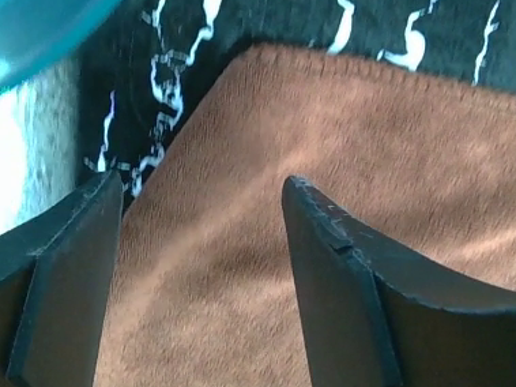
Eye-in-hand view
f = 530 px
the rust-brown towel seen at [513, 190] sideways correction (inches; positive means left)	-4
